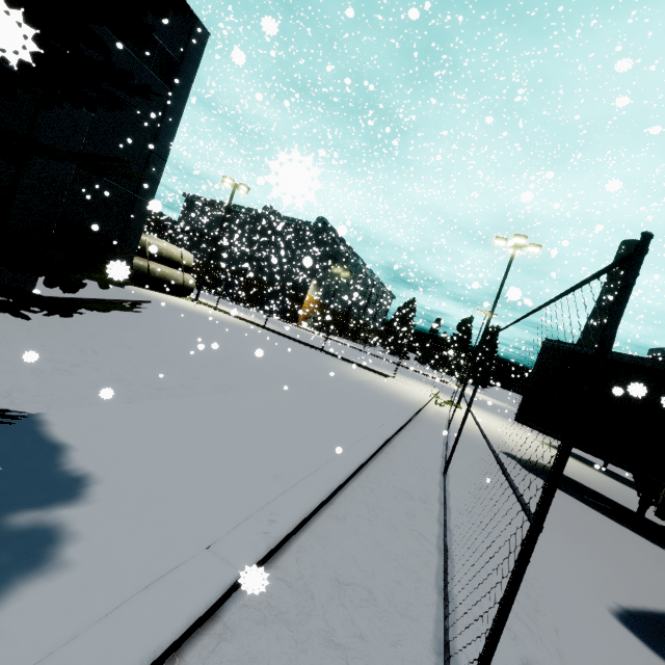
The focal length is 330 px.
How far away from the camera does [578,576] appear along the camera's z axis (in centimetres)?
474

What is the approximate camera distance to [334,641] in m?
2.30

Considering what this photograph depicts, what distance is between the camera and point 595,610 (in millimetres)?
4039

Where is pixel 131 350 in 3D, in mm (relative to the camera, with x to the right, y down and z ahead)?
(-4540, 411, 7508)

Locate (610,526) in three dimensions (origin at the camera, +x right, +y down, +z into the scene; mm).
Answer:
(6319, 4405, 7559)

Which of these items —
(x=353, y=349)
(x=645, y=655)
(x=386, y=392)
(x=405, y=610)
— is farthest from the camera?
(x=353, y=349)

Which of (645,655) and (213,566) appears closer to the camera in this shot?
(213,566)

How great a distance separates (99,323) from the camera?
29.2ft

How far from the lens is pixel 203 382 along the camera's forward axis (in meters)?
7.00

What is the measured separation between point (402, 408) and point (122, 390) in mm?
8653

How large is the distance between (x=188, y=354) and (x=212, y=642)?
776cm

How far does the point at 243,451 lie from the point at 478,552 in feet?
10.5

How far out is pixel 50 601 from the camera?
1809mm

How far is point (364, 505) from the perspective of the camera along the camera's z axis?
4.30 metres

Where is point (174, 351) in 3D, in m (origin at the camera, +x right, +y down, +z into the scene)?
(-4.18, 0.51, 8.77)

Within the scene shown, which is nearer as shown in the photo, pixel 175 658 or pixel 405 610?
pixel 175 658

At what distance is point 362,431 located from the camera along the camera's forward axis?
7.02 metres

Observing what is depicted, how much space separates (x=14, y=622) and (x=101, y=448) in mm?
1795

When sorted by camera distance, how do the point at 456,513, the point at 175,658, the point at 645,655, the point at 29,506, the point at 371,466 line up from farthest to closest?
the point at 371,466 → the point at 456,513 → the point at 645,655 → the point at 29,506 → the point at 175,658

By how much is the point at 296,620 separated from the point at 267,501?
3.85 ft

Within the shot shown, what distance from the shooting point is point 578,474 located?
12445 millimetres

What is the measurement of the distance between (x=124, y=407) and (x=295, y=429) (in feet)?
8.58

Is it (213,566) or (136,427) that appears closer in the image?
(213,566)
